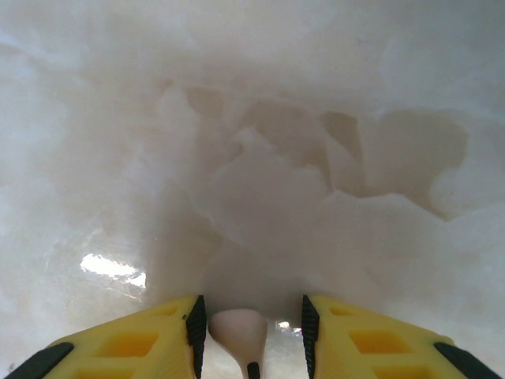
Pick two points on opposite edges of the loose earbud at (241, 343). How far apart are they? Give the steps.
Physical size: about 1.3 cm
Edge pixels: (218, 343), (265, 343)
Apparent size = 265 - 218 = 47 px
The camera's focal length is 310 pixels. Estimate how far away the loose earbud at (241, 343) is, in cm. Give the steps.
Distance from the camera = focal length * physical size / apparent size = 310 * 1.3 / 47 = 8.6 cm
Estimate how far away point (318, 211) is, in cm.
8.7
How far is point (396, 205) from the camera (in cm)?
8.6
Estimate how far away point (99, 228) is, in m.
0.088
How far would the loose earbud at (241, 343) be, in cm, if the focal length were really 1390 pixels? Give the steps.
Distance from the camera = focal length * physical size / apparent size = 1390 * 1.3 / 47 = 38.4 cm
